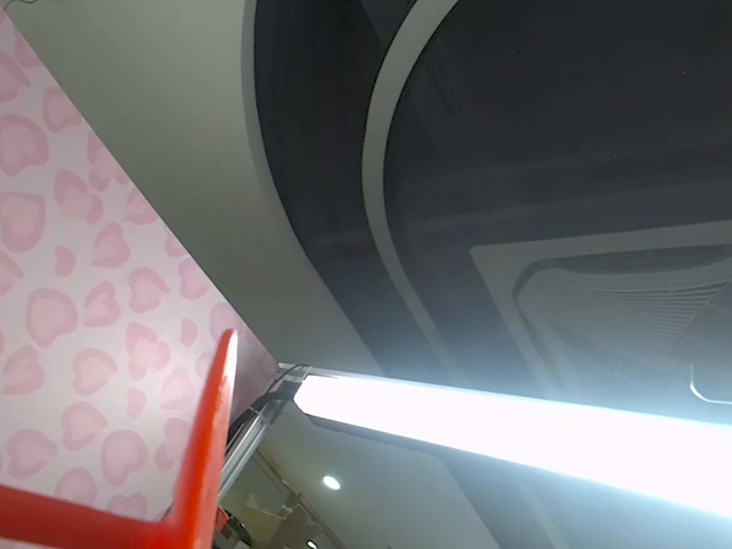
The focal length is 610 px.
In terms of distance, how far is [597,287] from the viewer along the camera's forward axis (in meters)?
2.30

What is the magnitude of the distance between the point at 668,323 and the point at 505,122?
2.466 feet

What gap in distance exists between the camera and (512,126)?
227.0cm

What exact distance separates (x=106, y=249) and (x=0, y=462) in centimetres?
29.1

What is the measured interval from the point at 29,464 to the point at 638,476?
24.25 inches

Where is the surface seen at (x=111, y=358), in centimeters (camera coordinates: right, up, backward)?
(-33.0, -10.1, -74.8)

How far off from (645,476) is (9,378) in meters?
0.64

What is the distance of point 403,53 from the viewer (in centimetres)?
190.0

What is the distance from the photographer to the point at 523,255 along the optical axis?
92.54 inches

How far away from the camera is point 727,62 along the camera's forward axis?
1937 millimetres

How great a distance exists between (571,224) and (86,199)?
1774 mm

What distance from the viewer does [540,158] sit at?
89.04 inches

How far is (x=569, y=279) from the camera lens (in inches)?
91.63

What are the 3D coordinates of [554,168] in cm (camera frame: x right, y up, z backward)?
(53.0, 29.3, -224.9)

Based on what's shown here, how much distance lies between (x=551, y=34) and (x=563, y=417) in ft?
5.35

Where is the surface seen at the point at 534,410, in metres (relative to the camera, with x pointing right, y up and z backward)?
(0.149, -0.126, -0.668)

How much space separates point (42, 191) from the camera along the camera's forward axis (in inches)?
27.10

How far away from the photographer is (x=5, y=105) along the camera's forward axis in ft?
2.16
